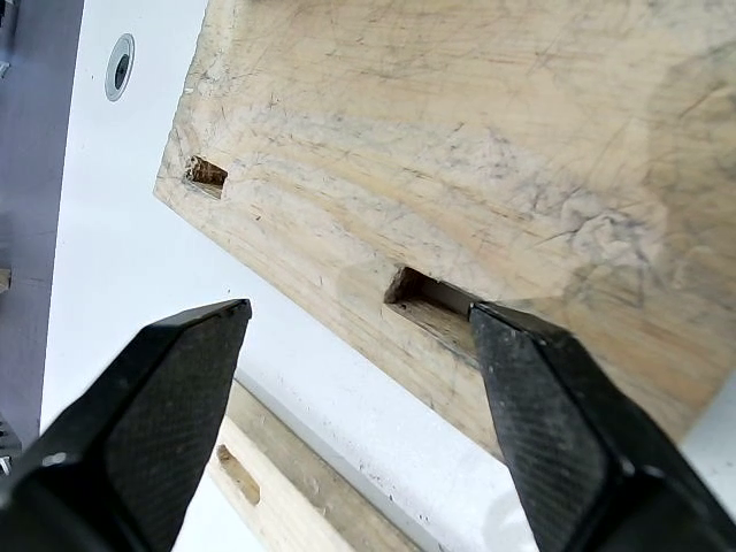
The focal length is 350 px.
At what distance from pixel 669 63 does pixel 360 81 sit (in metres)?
0.086

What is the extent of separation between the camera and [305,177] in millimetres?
134

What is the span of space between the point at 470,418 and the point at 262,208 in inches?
4.48

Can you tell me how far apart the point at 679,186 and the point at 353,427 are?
126 mm

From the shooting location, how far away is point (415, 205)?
0.108 meters

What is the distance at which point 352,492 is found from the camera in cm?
13.8

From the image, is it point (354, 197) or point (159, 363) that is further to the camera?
point (354, 197)

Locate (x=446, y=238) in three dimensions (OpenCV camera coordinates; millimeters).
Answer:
(23, -16, 102)

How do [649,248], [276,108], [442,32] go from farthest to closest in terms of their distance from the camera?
[276,108], [442,32], [649,248]

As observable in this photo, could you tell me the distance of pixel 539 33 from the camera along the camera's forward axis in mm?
91

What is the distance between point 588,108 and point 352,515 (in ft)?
0.492

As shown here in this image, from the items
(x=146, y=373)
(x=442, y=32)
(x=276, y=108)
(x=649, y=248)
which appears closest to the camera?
(x=146, y=373)

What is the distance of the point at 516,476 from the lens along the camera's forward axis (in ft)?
0.247

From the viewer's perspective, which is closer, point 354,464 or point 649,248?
point 649,248

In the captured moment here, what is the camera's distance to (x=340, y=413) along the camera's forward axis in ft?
0.481

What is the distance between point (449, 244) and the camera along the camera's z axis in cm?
10.1

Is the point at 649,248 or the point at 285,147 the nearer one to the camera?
the point at 649,248

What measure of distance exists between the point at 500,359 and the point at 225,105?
168 mm

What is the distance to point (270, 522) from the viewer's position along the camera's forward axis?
5.87 inches

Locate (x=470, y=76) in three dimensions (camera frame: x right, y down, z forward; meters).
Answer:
(0.030, -0.062, 0.100)

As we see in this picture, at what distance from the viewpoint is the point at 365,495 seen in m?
0.136

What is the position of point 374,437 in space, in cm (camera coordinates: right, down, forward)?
(0.3, 5.6, 13.6)

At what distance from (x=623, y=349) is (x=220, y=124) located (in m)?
0.183
